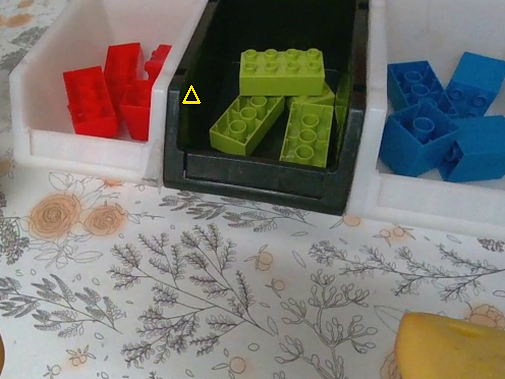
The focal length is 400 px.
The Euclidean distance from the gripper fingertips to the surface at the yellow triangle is 8.0 in.
